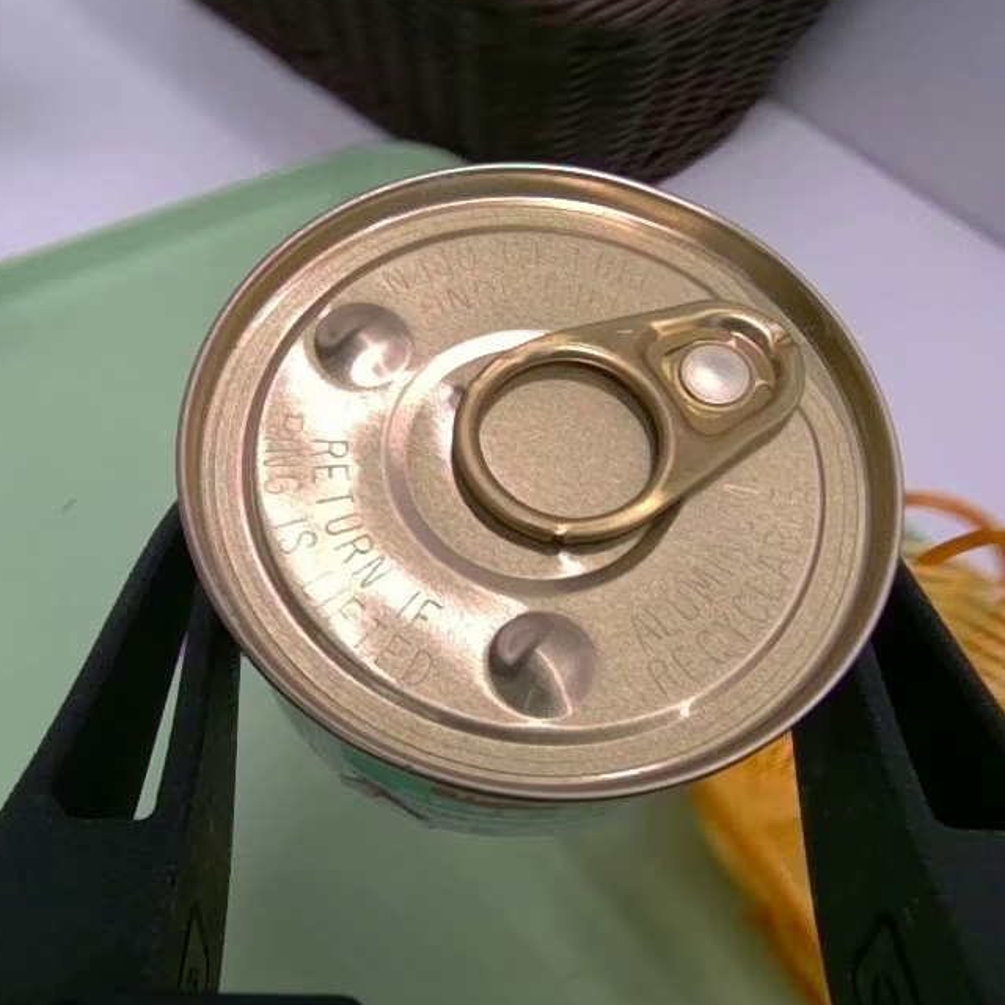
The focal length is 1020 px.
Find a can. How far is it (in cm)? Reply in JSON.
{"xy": [537, 473], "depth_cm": 9.5}
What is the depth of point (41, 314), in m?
0.318
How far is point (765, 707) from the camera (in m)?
0.087
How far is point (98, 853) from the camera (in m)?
0.078
